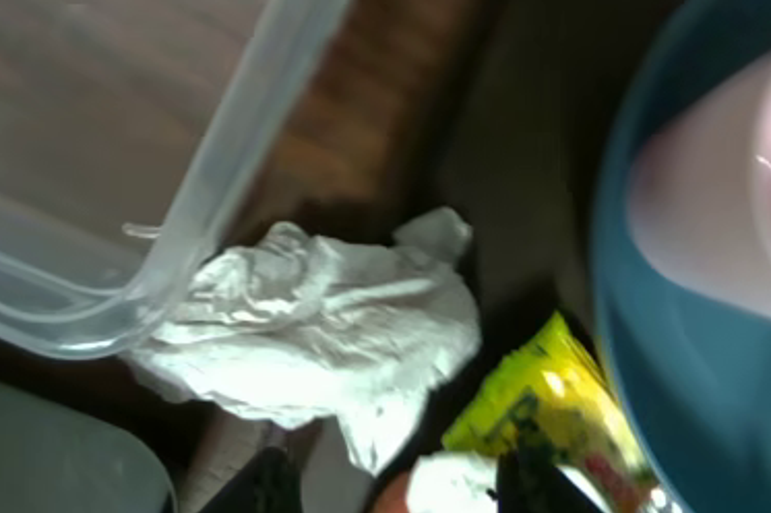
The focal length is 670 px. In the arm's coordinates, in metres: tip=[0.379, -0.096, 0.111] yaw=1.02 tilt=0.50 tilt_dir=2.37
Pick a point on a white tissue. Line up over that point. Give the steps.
White tissue: at (319, 327)
Spot straight below the gripper: (353, 387)
Error right in the picture: about -0.009 m
Error up in the picture: about 0.014 m
Picture right, in the arm's axes = (cos(yaw), sin(yaw)) = (cos(1.02), sin(1.02)) = (0.523, 0.852)
Picture up, in the arm's axes = (-sin(yaw), cos(yaw)) = (-0.852, 0.523)
Move = error right * picture right + error up * picture up = -0.009 * (0.523, 0.852) + 0.014 * (-0.852, 0.523) = (-0.017, 0.000) m
Target = tip + move = (0.379, -0.096) + (-0.017, 0.000) = (0.362, -0.096) m
Length of the move = sqrt((-0.017)^2 + 0.000^2) = 0.017 m
Lined up before the move (within 0.02 m)? 0.017 < 0.02, so yes
